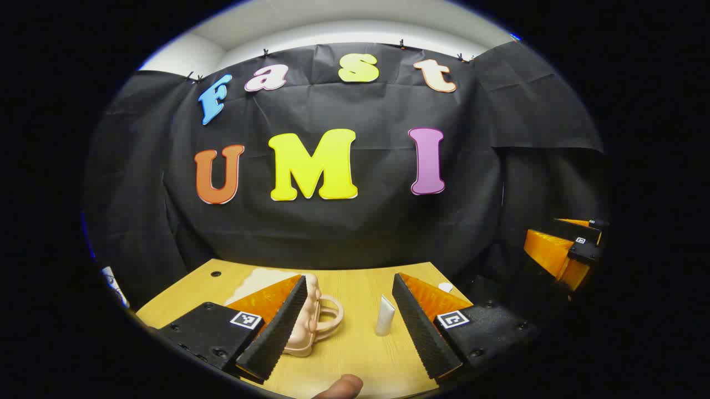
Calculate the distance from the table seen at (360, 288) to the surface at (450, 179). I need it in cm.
approximately 56.8 cm
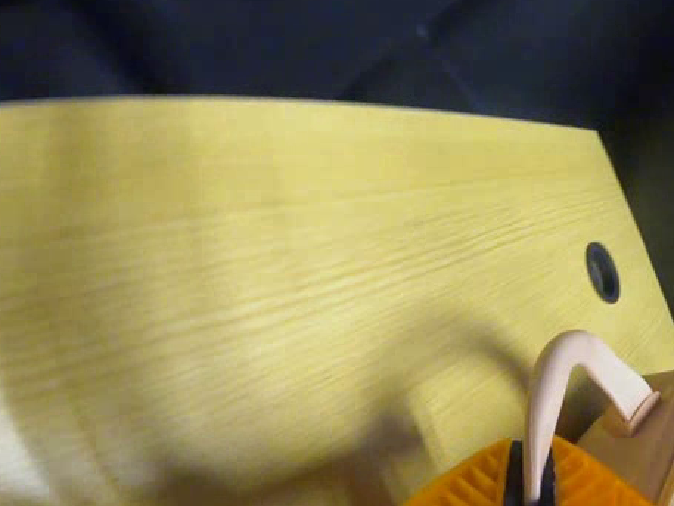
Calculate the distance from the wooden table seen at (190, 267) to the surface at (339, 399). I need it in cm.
approximately 6.3 cm
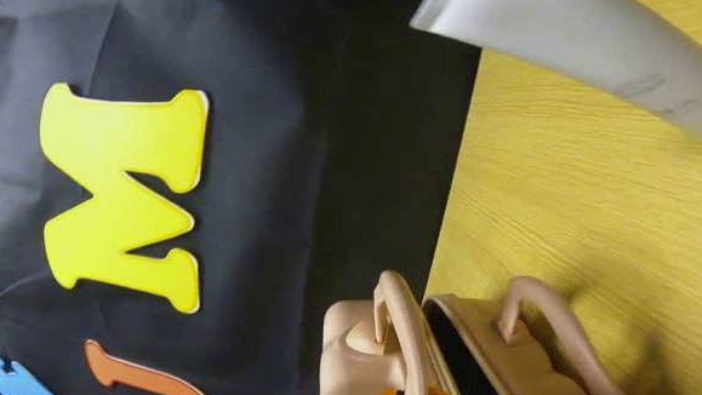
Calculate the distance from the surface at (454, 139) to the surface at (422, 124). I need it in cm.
approximately 4.7 cm
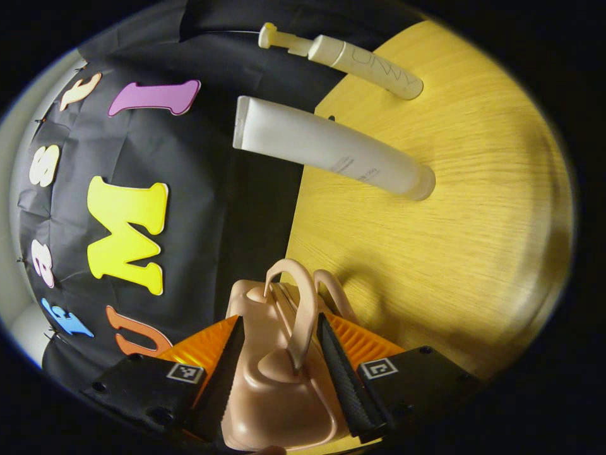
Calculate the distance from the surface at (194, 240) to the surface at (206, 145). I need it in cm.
approximately 25.9 cm
